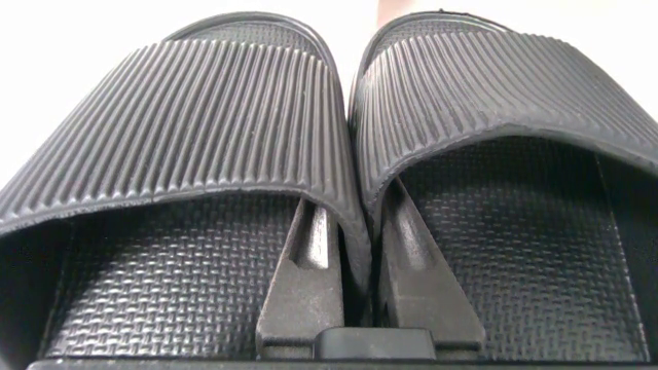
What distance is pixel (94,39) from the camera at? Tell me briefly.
32.4 centimetres, roughly.
